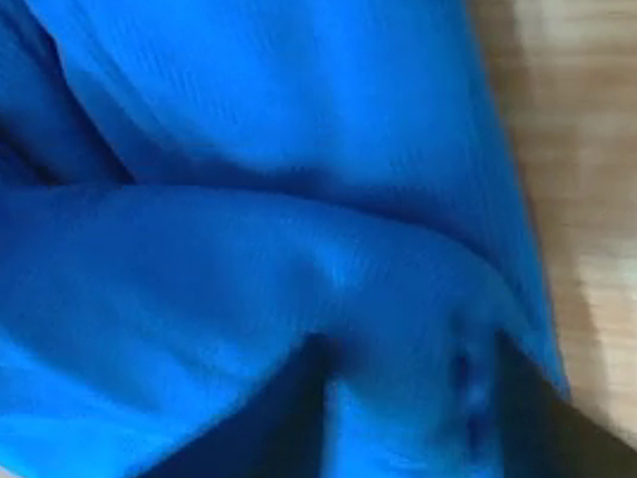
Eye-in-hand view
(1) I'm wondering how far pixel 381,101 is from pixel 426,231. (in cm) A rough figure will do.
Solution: 2 cm.
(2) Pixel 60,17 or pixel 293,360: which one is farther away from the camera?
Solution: Pixel 60,17.
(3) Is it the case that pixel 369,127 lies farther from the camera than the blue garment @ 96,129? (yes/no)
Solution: No.
